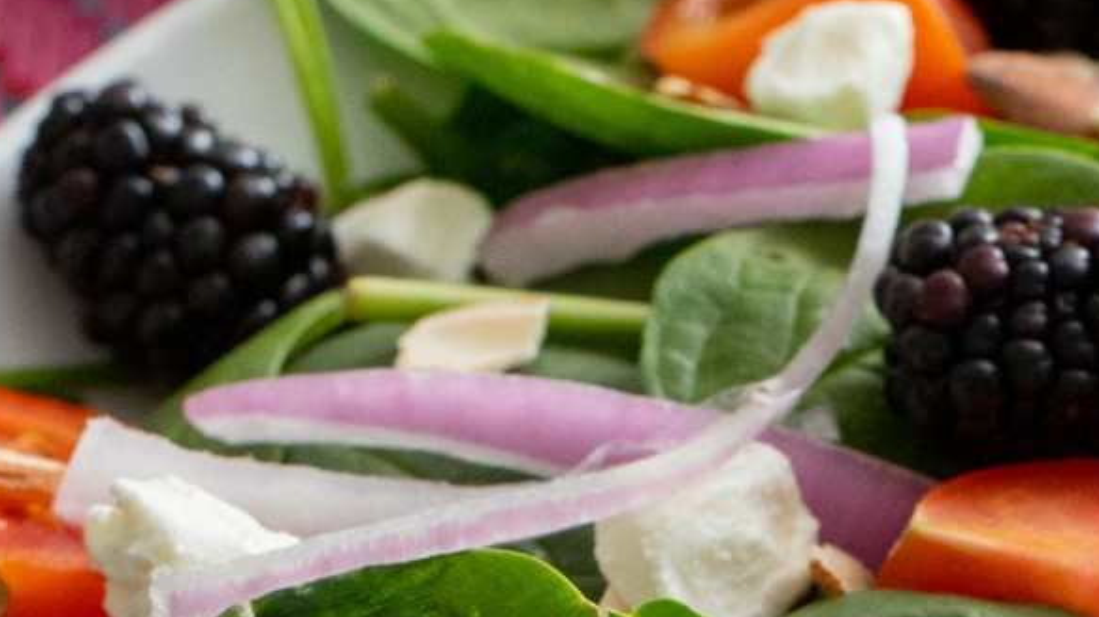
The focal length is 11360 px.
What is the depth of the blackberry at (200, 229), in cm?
80.8
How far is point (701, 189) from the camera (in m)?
0.807
